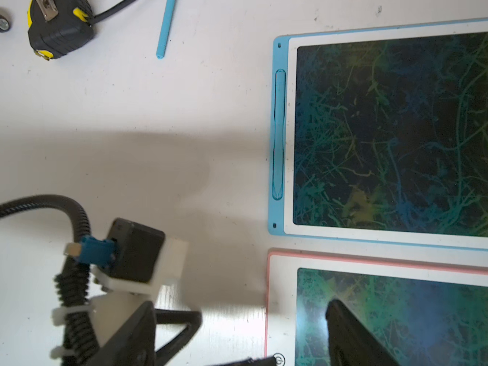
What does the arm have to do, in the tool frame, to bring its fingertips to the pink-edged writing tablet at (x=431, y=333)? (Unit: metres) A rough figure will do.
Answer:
right by 0.17 metres, then down by 0.12 metres, then forward by 0.07 metres
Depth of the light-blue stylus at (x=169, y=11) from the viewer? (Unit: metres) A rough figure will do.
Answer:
roughly 0.28 metres
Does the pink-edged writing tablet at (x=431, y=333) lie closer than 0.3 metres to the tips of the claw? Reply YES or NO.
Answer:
YES
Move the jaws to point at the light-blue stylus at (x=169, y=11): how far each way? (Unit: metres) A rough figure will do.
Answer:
left by 0.08 metres, then up by 0.12 metres
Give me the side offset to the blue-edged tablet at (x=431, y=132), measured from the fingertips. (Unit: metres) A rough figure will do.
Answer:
right by 0.18 metres
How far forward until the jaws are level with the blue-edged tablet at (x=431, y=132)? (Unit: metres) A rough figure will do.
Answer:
roughly 0.16 metres
